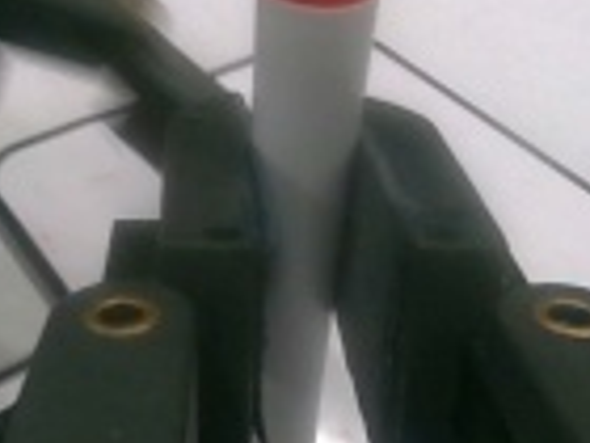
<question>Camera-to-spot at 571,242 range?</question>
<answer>about 0.281m</answer>
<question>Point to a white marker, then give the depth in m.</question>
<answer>305,166, 0.093m</answer>
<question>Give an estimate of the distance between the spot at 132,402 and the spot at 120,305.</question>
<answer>about 0.011m</answer>
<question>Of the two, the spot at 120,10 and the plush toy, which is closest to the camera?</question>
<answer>This image doesn't seem to have a plush toy in it.</answer>
